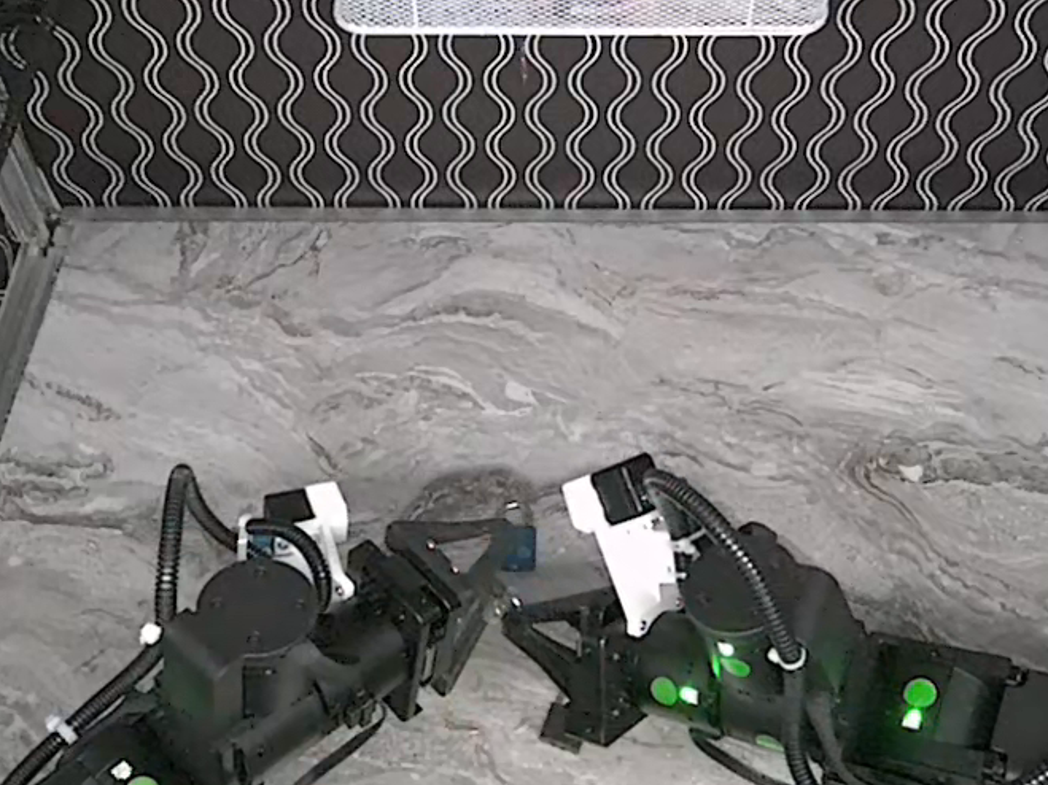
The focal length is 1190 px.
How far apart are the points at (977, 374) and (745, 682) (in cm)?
65.6
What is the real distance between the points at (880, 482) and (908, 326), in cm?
18.7
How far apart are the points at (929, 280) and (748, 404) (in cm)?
24.8
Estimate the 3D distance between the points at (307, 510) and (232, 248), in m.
0.55
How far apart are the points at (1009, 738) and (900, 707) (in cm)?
4.8
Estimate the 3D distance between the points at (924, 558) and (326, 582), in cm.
55.2
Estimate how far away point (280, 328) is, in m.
1.13
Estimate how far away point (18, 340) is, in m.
1.14
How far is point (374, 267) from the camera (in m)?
1.19
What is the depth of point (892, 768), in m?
0.55
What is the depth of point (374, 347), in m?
1.12
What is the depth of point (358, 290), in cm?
116.7
